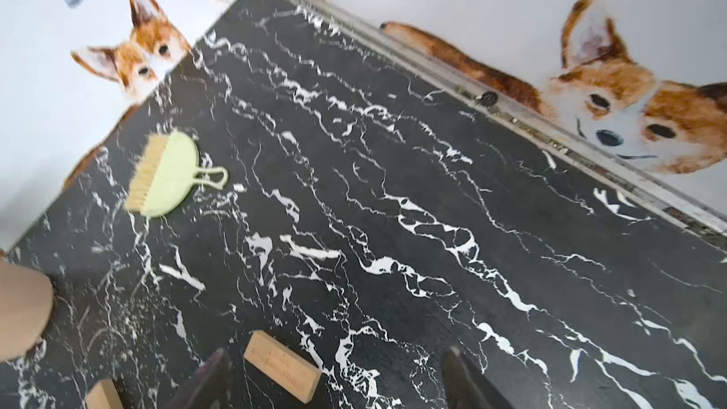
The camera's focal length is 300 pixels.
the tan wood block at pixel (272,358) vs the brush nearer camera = the tan wood block
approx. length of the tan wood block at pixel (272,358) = 7.7 centimetres
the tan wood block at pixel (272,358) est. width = 3.0 centimetres
